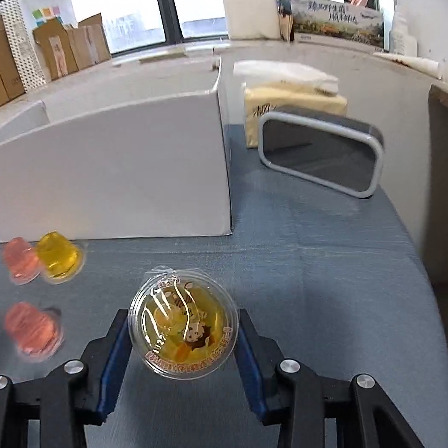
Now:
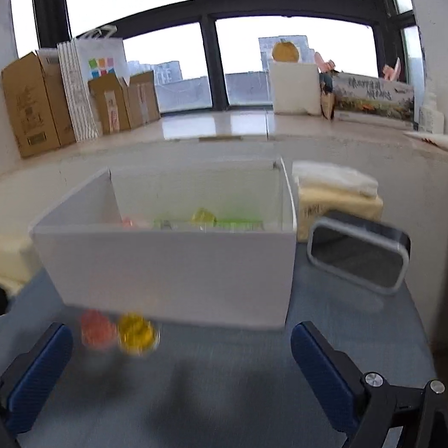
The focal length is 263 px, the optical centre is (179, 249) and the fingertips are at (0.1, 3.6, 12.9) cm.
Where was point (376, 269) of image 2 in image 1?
[346, 174]
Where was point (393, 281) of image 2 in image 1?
[366, 184]
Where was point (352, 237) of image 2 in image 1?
[307, 127]
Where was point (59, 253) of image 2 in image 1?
out of view
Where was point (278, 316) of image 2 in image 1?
[220, 215]
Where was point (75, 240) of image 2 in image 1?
out of view
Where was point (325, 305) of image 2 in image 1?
[283, 207]
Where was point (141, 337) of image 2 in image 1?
[62, 259]
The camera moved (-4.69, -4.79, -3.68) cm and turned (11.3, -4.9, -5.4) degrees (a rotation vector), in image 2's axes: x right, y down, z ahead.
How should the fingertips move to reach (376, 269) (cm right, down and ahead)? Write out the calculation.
Match in image 1: (346, 174)
Lens distortion: too large to triangulate
Depth ≈ 24.6 cm
Right of the camera ≈ 23.3 cm
Down from the camera ≈ 2.5 cm
Offset = (right, down, depth) - fingertips = (23.3, 2.5, 24.6) - (0.1, 3.6, 12.9) = (23.2, -1.1, 11.7) cm
Between the fingers? no
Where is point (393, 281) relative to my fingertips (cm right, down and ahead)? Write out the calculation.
Match in image 1: (366, 184)
Lens distortion: too large to triangulate
Depth ≈ 23.2 cm
Right of the camera ≈ 25.1 cm
Down from the camera ≈ 3.8 cm
Offset = (right, down, depth) - fingertips = (25.1, 3.8, 23.2) - (0.1, 3.6, 12.9) = (25.0, 0.2, 10.3) cm
Between the fingers? no
